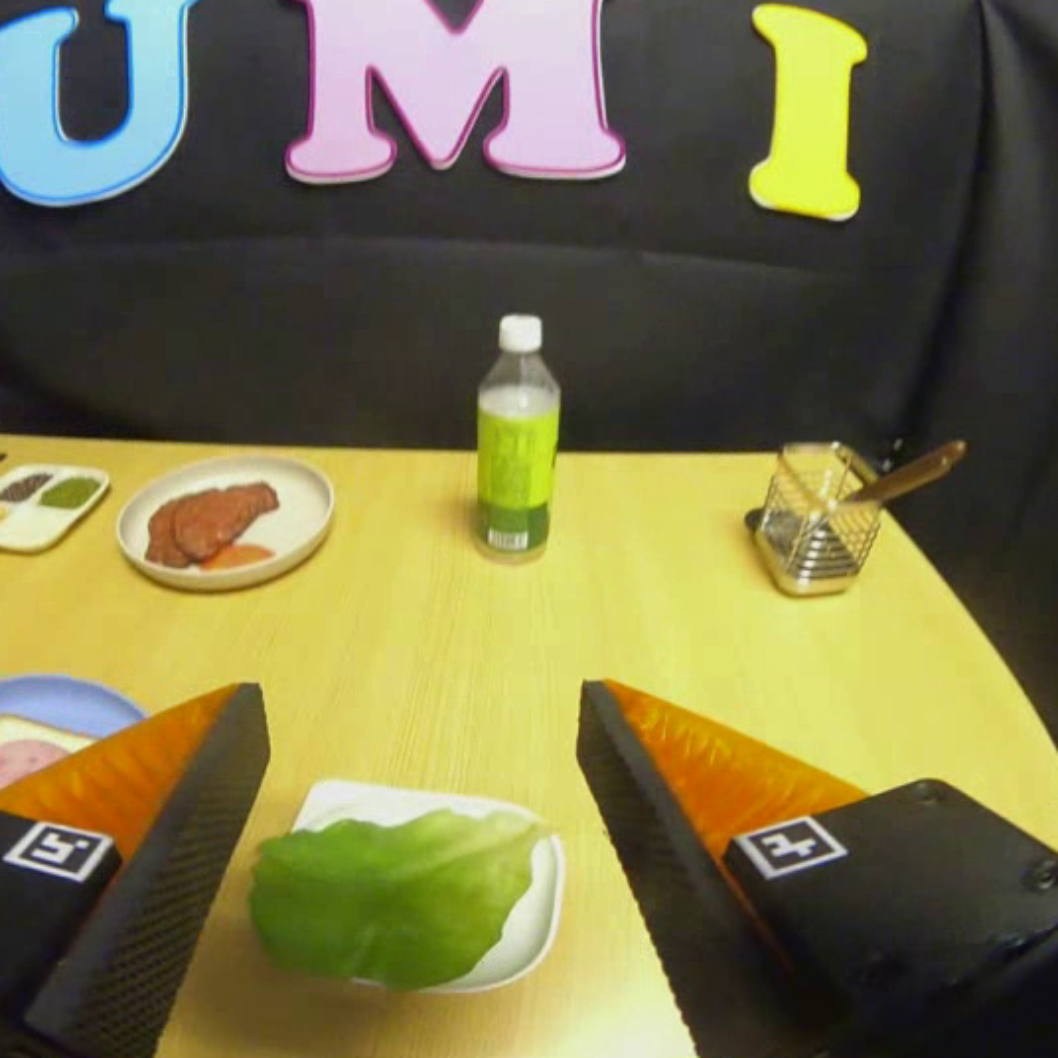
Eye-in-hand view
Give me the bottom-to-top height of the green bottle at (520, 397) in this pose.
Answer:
around 8.5 in
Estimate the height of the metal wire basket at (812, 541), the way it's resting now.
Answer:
around 3.6 in
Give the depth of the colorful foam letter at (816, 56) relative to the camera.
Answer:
around 20.6 in
